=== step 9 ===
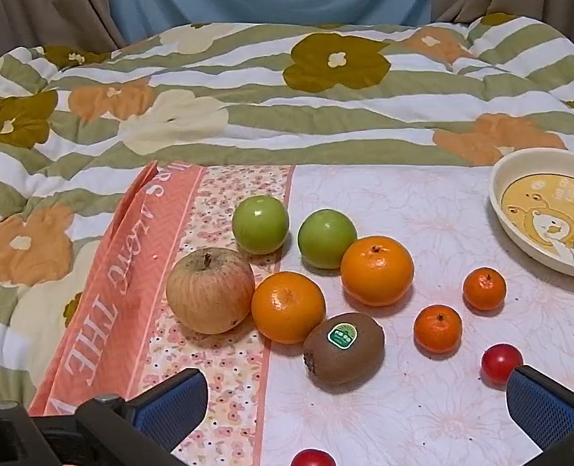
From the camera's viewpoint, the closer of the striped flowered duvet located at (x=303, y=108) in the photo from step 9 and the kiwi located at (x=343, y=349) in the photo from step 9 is the kiwi.
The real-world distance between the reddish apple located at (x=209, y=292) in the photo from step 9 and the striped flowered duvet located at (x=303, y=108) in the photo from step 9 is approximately 71 centimetres.
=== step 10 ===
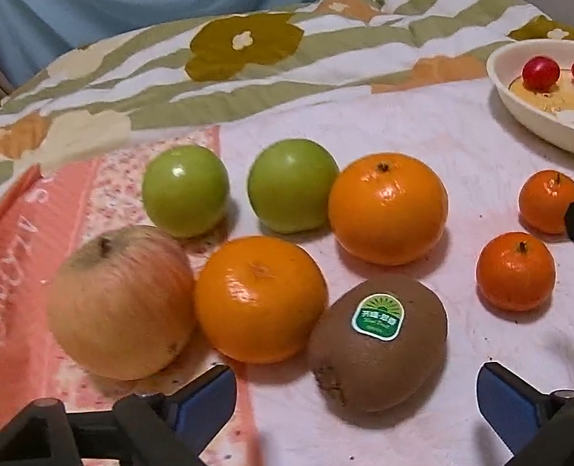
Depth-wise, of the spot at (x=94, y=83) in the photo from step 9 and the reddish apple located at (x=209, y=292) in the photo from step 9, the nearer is the reddish apple located at (x=209, y=292) in the photo from step 9.
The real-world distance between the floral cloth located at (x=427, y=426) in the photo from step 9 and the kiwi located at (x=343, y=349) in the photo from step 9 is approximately 8 centimetres.
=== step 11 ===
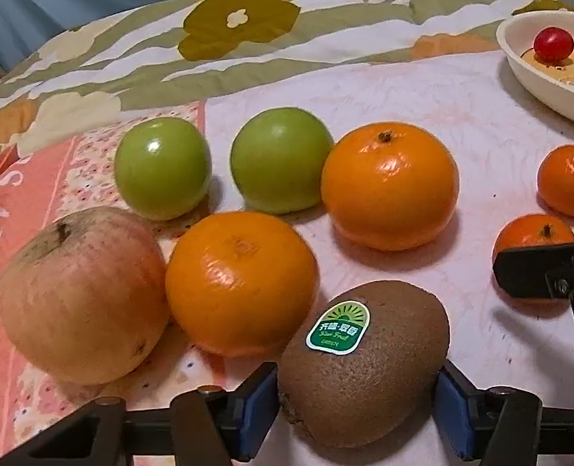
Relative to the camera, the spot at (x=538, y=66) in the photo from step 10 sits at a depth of 34 centimetres.
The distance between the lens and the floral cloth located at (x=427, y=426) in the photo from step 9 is 30 centimetres.
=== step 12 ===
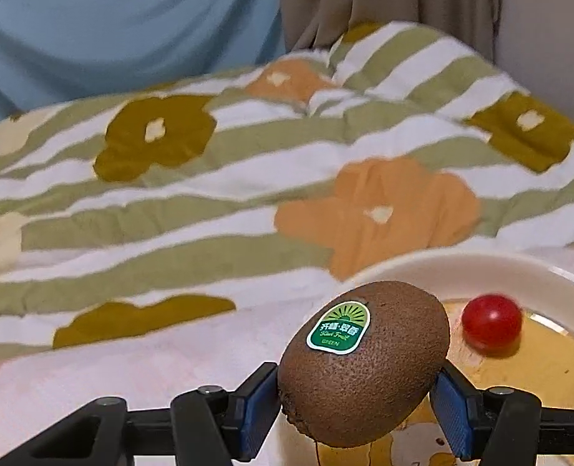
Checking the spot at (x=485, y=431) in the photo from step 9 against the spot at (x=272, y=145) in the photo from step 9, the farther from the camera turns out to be the spot at (x=272, y=145) in the photo from step 9.
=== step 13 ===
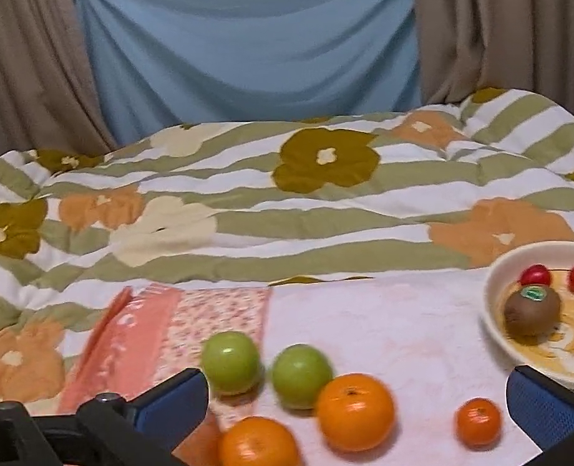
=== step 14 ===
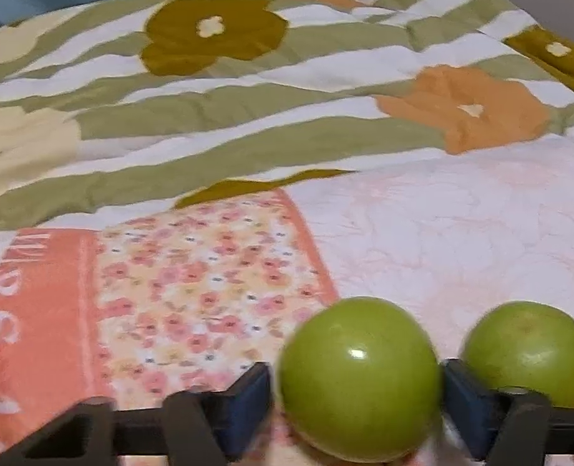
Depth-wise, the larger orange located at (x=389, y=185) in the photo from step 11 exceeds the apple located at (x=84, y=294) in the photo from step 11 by 3 centimetres.
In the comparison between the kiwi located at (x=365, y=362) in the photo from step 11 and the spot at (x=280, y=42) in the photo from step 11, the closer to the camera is the kiwi located at (x=365, y=362) in the photo from step 11.
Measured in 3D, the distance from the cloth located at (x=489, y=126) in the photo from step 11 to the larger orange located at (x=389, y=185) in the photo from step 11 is 13 centimetres.
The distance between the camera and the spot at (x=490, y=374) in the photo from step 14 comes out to 14 centimetres.
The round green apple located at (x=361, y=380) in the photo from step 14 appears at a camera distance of 12 centimetres.
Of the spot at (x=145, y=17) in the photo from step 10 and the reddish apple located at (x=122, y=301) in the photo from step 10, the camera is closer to the reddish apple located at (x=122, y=301) in the photo from step 10.
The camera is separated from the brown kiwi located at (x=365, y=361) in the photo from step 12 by 12 centimetres.
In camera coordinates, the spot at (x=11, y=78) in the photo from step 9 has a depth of 113 centimetres.
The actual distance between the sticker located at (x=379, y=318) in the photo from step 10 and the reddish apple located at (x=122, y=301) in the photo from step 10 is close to 10 centimetres.
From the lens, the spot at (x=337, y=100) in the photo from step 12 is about 88 centimetres away.
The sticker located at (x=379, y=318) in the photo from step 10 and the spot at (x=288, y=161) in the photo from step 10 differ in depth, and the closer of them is the sticker located at (x=379, y=318) in the photo from step 10.
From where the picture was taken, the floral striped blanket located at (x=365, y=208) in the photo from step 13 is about 94 centimetres away.
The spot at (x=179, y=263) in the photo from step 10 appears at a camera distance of 20 centimetres.
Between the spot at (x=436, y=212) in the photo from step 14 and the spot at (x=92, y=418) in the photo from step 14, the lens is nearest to the spot at (x=92, y=418) in the photo from step 14.
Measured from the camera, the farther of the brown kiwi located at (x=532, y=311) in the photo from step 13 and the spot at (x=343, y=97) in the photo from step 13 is the spot at (x=343, y=97) in the photo from step 13.
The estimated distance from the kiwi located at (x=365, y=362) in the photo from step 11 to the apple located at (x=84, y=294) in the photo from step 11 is 10 centimetres.
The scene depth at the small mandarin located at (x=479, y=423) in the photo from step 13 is 30 centimetres.
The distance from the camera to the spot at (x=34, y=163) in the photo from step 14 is 57 centimetres.
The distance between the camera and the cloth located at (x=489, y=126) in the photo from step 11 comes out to 27 centimetres.
